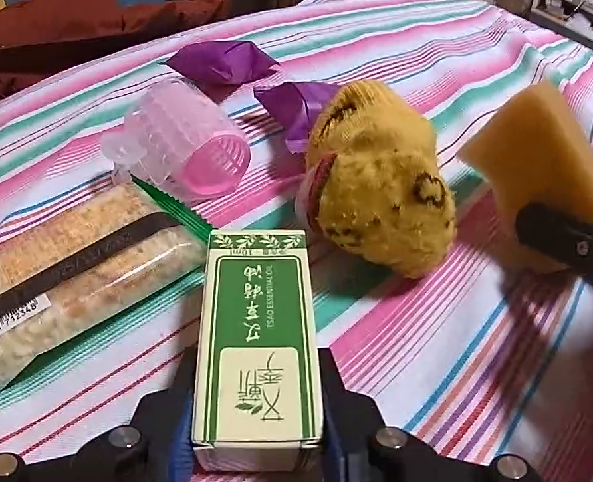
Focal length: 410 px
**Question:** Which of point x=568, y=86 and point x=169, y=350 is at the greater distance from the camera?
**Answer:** Looks like point x=568, y=86.

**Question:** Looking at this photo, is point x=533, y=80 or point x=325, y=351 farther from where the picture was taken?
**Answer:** Point x=533, y=80 is further.

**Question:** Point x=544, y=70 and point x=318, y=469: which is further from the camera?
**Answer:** Point x=544, y=70 is the more distant one.

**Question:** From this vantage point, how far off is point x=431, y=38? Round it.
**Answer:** Point x=431, y=38 sits about 37 cm away.

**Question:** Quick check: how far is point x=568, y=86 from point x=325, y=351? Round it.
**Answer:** About 35 cm, straight-line.

